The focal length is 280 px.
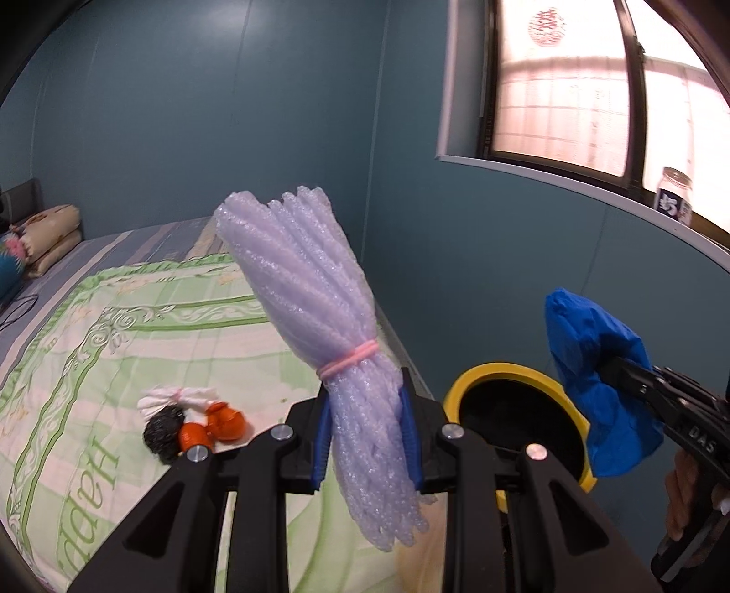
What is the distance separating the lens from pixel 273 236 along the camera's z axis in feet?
0.322

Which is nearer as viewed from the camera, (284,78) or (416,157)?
(416,157)

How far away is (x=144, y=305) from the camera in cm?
55.2

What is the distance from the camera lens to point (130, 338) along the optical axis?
1.463 feet

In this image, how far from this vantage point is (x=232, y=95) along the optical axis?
1129mm

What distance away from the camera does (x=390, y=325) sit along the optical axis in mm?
1466

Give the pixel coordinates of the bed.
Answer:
(69,365)

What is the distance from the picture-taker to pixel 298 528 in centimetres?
22.1

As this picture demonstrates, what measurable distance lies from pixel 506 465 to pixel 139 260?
1.313 m

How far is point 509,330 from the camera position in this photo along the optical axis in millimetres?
649

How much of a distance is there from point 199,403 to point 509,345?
0.683 meters

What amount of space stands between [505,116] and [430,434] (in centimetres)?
108.6

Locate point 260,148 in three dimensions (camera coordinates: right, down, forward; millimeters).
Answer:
(-608, -944, 1365)

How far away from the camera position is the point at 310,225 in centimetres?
10.5

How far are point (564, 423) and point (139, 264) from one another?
1.339 metres

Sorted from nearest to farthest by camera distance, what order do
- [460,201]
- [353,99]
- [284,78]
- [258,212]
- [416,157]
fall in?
[258,212] < [460,201] < [416,157] < [284,78] < [353,99]

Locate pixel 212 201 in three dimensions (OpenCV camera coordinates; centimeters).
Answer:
(-93.1, -66.3, 144.3)

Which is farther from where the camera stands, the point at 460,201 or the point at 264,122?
the point at 264,122
